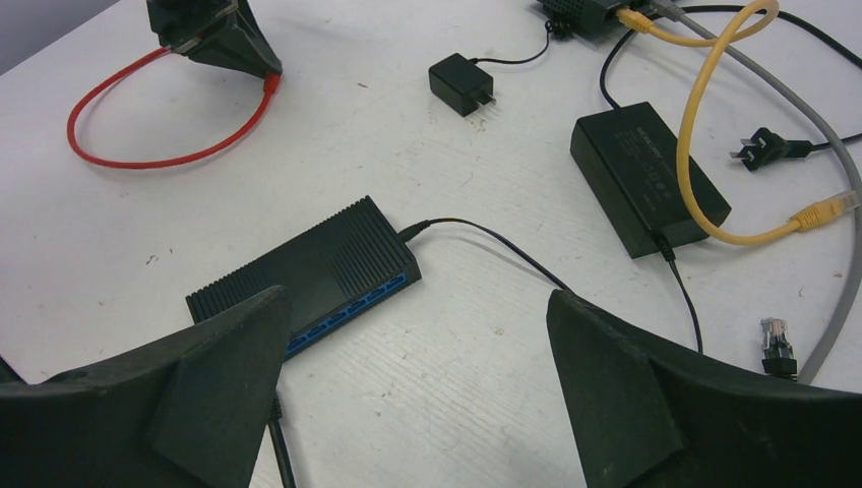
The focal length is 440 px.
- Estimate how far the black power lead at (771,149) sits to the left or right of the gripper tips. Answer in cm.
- Roughly 24.8 cm right.
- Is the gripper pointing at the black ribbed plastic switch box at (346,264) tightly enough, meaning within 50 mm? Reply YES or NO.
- NO
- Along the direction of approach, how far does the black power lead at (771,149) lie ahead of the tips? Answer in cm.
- About 16.8 cm, forward only.
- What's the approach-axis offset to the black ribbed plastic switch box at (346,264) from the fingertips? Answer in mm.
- Close to 93 mm.
